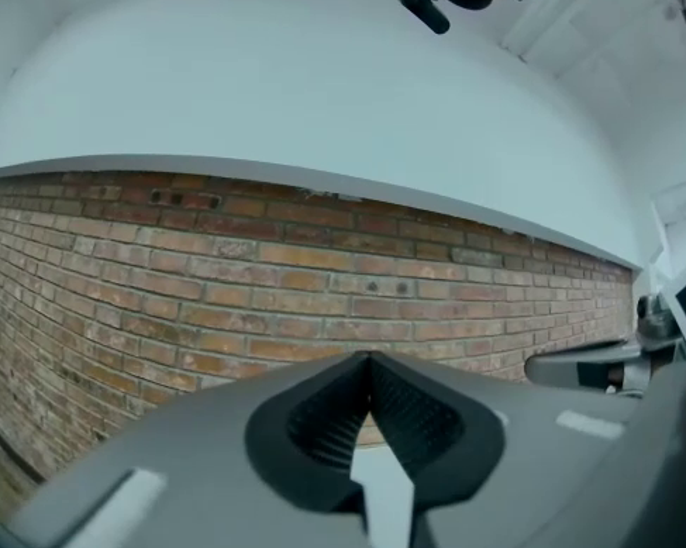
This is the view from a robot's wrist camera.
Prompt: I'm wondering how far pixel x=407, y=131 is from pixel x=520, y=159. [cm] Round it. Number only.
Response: 46

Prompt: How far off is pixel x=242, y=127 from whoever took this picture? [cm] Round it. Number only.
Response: 40

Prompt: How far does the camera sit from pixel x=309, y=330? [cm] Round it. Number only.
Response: 52

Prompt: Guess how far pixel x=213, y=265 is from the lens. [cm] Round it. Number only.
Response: 50

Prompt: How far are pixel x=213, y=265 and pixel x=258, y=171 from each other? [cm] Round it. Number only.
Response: 25

